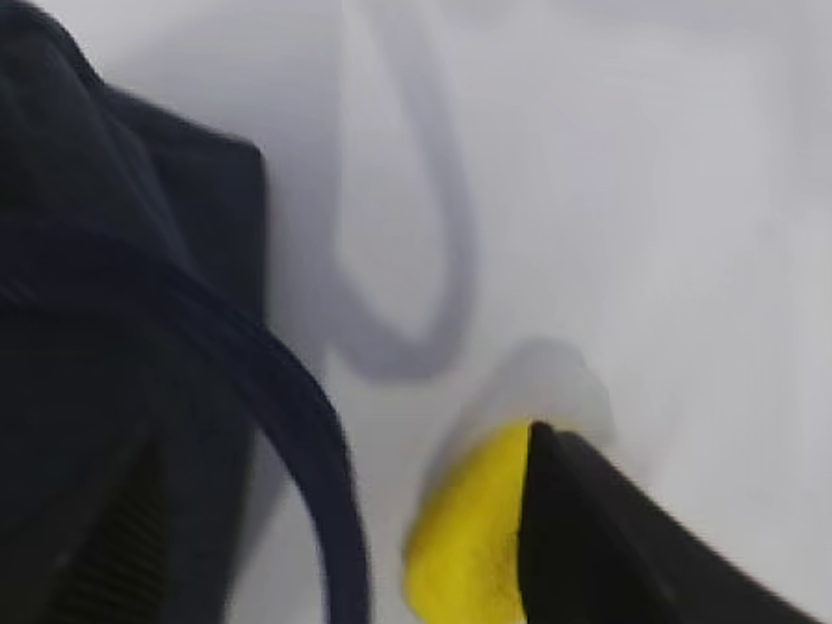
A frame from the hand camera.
- Lateral offset direction of the lemon @ (463, 545) relative to the TCP: left or right? Reply in plain English.
- Going by the photo, right.
- How far should the end effector advance along its axis to be level with the lemon @ (463, 545)? Reply in plain English.
- 12.2 centimeters forward.
- Q: Based on the wrist camera image, which vertical direction must the end effector shift to point directly at the lemon @ (463, 545)? Reply in plain English.
- Down, in the image.
